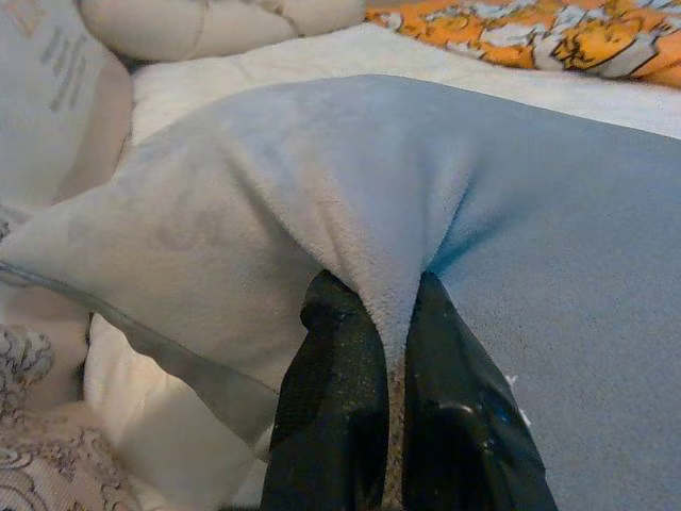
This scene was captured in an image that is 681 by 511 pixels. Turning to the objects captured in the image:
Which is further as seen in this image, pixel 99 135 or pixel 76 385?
pixel 99 135

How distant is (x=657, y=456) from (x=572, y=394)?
0.054ft

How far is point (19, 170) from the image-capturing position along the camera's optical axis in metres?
0.396

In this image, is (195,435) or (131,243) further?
(195,435)

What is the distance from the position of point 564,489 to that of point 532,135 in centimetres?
10.8

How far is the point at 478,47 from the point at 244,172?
0.860 m

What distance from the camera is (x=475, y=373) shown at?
0.209 ft

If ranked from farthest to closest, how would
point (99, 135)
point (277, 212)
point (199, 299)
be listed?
point (99, 135) > point (199, 299) > point (277, 212)

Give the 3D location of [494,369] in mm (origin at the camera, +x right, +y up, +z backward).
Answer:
(23, -17, -67)

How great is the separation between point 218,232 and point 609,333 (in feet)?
0.340

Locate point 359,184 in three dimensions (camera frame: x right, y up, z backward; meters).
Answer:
(0.003, 0.016, -0.095)

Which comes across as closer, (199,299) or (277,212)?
(277,212)

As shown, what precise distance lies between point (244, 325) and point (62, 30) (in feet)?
2.532

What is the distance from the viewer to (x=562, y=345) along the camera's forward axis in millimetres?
96

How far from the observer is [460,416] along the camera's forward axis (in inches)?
2.34

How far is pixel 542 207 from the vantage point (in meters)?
0.123

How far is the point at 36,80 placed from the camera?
50.1cm

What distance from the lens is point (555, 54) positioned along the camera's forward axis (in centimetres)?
75.7

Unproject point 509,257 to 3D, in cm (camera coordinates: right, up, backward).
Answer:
(4.2, 0.0, -11.2)

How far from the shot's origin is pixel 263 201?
111mm

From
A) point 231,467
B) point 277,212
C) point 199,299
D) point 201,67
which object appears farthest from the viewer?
point 201,67

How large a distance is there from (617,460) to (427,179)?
70mm

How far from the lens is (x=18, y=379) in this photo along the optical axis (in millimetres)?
284
